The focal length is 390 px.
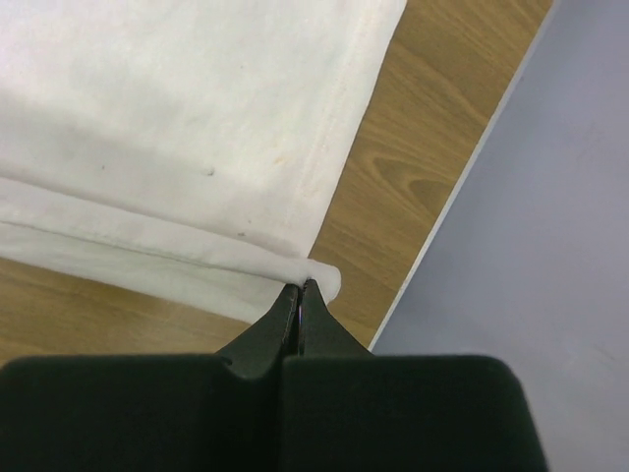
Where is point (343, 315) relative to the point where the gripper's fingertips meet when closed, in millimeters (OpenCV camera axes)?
(22, 26, 81)

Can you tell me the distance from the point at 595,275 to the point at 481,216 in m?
0.072

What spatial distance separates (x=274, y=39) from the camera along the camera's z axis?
0.182 m

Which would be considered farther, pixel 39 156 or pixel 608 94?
pixel 608 94

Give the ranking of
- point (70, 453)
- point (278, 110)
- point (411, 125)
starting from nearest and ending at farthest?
point (70, 453) < point (278, 110) < point (411, 125)

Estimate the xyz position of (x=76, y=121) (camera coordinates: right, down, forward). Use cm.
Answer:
(-10.3, -5.0, 16.2)

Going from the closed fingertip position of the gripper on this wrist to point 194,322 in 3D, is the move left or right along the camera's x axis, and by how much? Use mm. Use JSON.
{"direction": "left", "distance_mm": 58}

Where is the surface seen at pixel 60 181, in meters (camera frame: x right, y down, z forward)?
(-0.111, -0.025, 0.165)

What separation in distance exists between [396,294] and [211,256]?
0.407 ft

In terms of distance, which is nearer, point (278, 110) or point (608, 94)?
point (278, 110)

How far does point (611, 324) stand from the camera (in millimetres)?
173

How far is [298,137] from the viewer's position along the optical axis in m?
0.197

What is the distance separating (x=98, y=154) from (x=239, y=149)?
6.2 centimetres

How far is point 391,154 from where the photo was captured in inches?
8.57

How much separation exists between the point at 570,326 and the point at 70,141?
24.4 centimetres

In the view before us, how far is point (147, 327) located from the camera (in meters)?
0.193

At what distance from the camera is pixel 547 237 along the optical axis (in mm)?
211

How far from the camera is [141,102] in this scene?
0.169 m

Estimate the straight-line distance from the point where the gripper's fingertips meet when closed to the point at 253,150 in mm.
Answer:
79

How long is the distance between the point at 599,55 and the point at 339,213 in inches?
7.44

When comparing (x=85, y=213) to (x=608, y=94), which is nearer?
(x=85, y=213)

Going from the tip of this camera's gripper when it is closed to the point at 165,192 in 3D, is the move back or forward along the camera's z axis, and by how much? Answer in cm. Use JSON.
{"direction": "forward", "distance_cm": 3.2}

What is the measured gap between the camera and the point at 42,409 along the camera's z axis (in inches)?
1.25

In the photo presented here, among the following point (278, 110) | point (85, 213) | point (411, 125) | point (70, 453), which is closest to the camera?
point (70, 453)

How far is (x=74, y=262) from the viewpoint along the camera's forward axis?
0.160 metres

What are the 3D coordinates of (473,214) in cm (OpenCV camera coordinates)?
(9.9, -1.5, 24.3)

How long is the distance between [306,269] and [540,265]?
0.425ft
